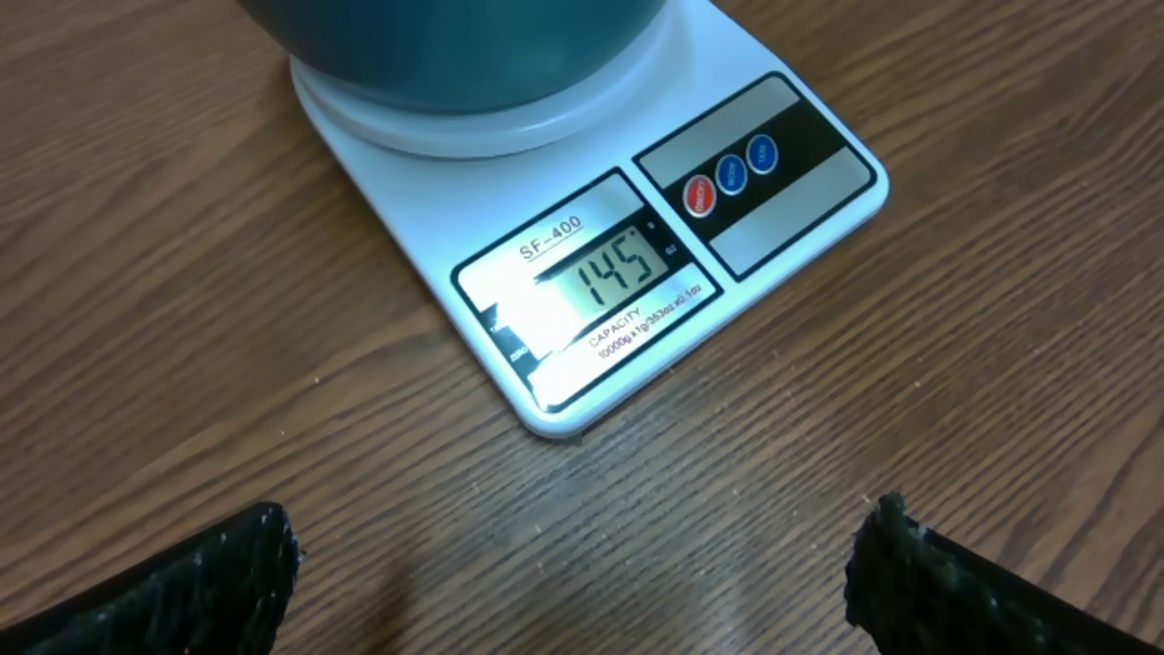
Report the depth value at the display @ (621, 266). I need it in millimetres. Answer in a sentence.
The range from the camera to the display @ (621, 266) is 186mm.
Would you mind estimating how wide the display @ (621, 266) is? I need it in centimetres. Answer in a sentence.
A gripper closing on the display @ (621, 266) needs an opening of about 1.9cm.
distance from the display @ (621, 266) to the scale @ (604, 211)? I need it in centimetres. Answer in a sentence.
The segment joining the display @ (621, 266) and the scale @ (604, 211) has a length of 2.0cm.
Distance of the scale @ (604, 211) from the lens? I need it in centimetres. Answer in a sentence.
The scale @ (604, 211) appears at a camera distance of 19.1cm.
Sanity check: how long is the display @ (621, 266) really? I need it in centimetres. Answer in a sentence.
End to end, the display @ (621, 266) spans about 3.2cm.
